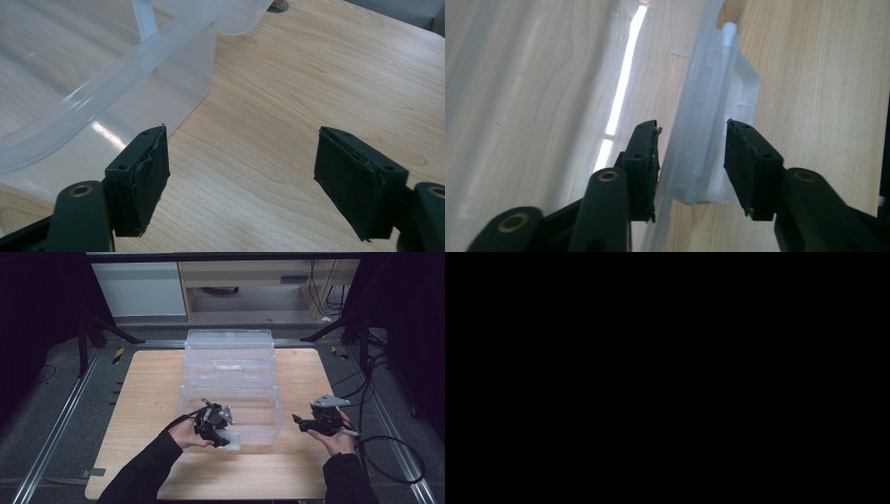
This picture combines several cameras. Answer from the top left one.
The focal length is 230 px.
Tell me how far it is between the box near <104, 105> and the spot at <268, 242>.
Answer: roughly 13.9 cm
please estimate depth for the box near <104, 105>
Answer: roughly 10.5 cm
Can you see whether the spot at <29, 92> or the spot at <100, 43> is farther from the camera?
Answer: the spot at <100, 43>
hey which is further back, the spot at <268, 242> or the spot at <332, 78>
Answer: the spot at <332, 78>
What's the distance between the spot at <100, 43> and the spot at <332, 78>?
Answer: roughly 26.7 cm
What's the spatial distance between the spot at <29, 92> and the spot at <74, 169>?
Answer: roughly 9.8 cm
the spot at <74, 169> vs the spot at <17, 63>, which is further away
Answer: the spot at <17, 63>
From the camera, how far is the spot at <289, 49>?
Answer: roughly 28.0 cm
